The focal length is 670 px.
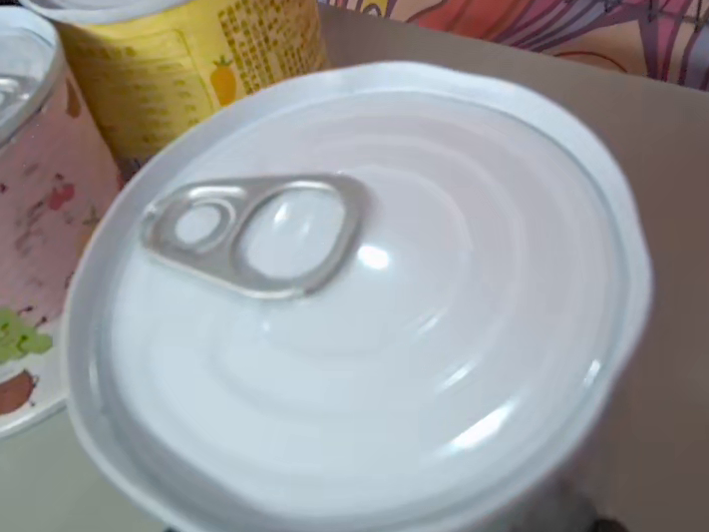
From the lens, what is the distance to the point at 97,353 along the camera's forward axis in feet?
0.281

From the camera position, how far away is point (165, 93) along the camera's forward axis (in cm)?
16.6

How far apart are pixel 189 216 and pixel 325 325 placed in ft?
0.090

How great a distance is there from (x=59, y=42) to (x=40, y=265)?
0.045m

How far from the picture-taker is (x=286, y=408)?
76 mm

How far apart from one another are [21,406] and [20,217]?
0.045 m

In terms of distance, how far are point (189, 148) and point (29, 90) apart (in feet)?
0.183

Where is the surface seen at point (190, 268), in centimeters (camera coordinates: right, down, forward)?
(-2.1, 0.0, 8.9)

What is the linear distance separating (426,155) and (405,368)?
0.031 meters

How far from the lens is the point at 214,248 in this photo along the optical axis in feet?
0.296

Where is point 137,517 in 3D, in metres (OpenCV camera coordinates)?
(-0.042, 0.045, 0.141)

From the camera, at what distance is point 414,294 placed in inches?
3.16

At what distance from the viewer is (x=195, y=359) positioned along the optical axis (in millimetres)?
83

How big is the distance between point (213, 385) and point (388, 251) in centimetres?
2.5

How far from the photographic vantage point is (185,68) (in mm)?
159

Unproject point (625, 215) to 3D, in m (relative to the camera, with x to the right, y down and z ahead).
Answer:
(0.032, -0.006, 0.078)

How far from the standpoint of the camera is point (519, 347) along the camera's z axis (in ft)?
0.240

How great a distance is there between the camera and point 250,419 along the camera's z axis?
0.251ft
